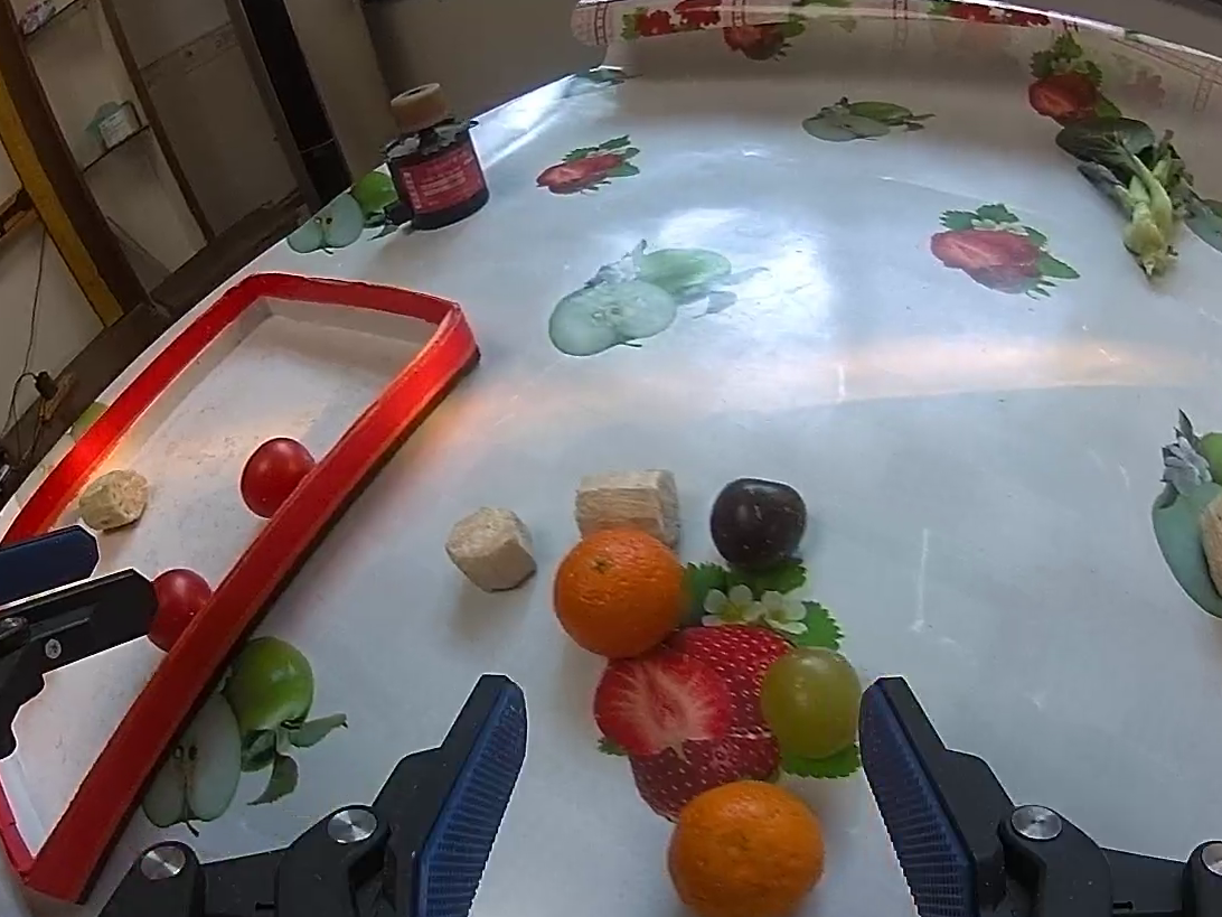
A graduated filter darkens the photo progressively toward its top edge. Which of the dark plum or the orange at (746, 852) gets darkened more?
the dark plum
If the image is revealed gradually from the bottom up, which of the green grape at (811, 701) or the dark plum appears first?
the green grape
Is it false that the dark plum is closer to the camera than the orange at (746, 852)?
yes
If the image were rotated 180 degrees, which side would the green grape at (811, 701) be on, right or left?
left
